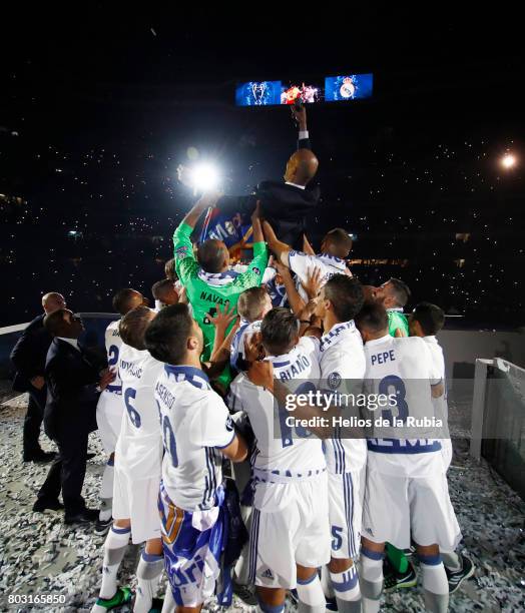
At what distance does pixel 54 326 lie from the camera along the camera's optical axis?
3111mm

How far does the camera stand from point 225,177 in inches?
605

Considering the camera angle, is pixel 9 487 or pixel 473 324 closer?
pixel 9 487

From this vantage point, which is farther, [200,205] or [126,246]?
[126,246]

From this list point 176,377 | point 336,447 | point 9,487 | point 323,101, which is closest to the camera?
point 176,377

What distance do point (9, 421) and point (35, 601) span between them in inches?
165

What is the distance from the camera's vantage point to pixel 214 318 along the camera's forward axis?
8.41 ft

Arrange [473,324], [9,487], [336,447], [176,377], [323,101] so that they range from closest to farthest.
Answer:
1. [176,377]
2. [336,447]
3. [9,487]
4. [473,324]
5. [323,101]

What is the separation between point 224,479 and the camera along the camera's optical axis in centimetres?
199

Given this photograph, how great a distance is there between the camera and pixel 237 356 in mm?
2236

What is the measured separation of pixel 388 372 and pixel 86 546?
2954mm

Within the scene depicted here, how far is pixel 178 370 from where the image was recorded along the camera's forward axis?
5.70ft

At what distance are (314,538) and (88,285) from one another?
1664 centimetres

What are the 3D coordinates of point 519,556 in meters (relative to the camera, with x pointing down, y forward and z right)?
(2.12, 2.95, 2.18)

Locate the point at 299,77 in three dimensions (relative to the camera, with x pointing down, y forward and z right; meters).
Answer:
(-9.27, 14.09, 1.48)

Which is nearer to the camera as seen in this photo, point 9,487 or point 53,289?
point 9,487

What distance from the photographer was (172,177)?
1647 centimetres

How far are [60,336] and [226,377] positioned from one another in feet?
6.13

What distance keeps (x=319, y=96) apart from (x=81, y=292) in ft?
44.1

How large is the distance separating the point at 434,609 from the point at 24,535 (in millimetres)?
3379

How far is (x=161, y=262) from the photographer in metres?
16.2

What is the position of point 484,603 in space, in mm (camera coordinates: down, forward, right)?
(2102, 2463, 1570)

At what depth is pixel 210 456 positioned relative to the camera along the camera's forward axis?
1801 mm
